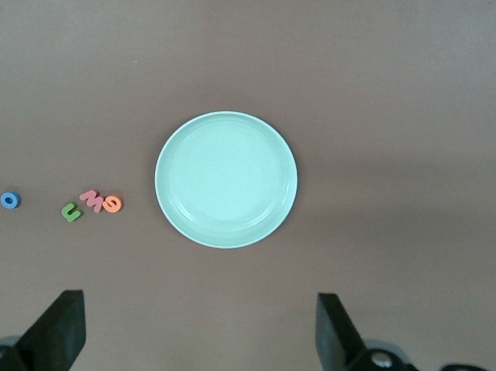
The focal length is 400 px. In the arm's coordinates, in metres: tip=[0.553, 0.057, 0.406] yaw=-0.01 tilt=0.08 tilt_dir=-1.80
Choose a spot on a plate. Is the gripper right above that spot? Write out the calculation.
Plate: at (226, 172)
Going straight down, the gripper lands at: (224, 145)
Offset right in the picture ≈ 0.001 m
Offset up in the picture ≈ -0.039 m
Picture right, in the arm's axes = (cos(yaw), sin(yaw)) = (cos(-0.01), sin(-0.01)) = (1.000, -0.010)
Picture up, in the arm's axes = (-sin(yaw), cos(yaw)) = (0.010, 1.000)
Move = offset right * picture right + offset up * picture up = 0.001 * (1.000, -0.010) + (-0.039) * (0.010, 1.000) = (0.001, -0.039) m
New position = tip + move = (0.553, 0.057) + (0.001, -0.039) = (0.554, 0.018) m
Length of the move = sqrt(0.001^2 + (-0.039)^2) = 0.039 m
Lined up (within 0.02 m)? 0.039 >= 0.02, so no
